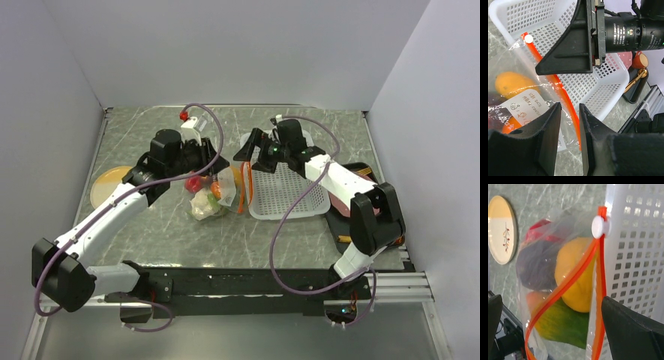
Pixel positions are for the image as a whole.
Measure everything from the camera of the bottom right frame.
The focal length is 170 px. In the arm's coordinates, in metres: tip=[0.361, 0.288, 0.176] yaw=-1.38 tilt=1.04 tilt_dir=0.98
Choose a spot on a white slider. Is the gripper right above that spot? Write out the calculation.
White slider: at (601, 226)
Spot straight below the gripper: (591, 287)
Offset right in the picture ≈ 0.017 m
Offset up in the picture ≈ 0.061 m
Picture right, in the arm's axes = (cos(yaw), sin(yaw)) = (cos(-1.38), sin(-1.38)) = (0.190, -0.982)
Picture up, in the arm's axes = (-sin(yaw), cos(yaw)) = (0.982, 0.190)
Move = offset right * picture right + offset up * picture up = 0.017 * (0.190, -0.982) + 0.061 * (0.982, 0.190) = (0.063, -0.005) m
Target = tip + move = (0.361, 0.288) + (0.063, -0.005) = (0.424, 0.283) m
Distance to move = sqrt(0.063^2 + (-0.005)^2) = 0.063 m
Lined up (within 0.02 m)? 0.063 >= 0.02, so no
